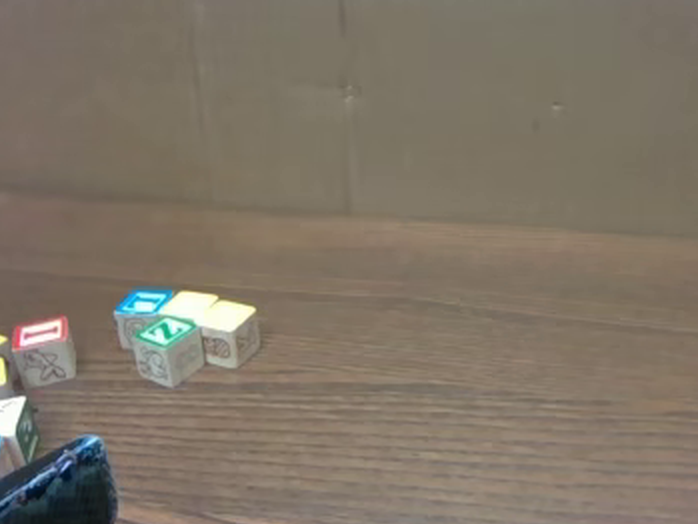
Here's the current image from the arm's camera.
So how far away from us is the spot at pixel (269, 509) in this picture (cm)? 33.3 centimeters.
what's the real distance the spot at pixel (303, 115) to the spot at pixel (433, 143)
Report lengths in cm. 12.7 centimeters.
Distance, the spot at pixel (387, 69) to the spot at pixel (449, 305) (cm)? 22.7 centimeters.
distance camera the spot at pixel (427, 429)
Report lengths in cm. 37.4 centimeters.
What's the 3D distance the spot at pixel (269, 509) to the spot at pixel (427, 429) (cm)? 9.7 centimeters.
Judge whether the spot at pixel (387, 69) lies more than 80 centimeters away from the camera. No.
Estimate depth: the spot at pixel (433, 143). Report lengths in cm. 59.5 centimeters.
